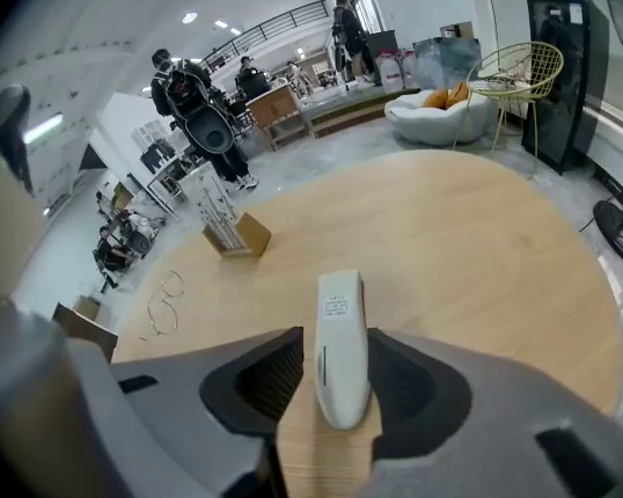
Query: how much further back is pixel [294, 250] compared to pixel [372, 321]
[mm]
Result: Pixel [294, 250] is 96 millimetres farther back.
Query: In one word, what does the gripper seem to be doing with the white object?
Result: Grasping
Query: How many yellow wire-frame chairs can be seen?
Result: Just one
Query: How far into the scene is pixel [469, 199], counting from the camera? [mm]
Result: 163 millimetres from the camera.
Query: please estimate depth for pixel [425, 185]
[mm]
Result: Roughly 207 millimetres from the viewpoint.
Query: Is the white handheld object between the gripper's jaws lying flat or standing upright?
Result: It looks to be lying flat on the table.
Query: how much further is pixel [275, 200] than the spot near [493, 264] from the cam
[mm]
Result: Pixel [275, 200] is farther by 237 millimetres.
